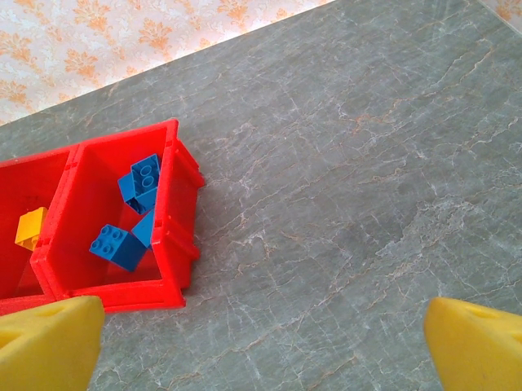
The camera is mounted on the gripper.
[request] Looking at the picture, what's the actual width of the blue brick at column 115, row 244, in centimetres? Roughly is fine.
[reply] Around 3 cm, I'd say.
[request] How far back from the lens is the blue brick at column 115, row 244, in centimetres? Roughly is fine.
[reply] It's roughly 31 cm from the lens.
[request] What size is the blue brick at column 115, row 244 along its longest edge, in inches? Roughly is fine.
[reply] Estimated 2 in.
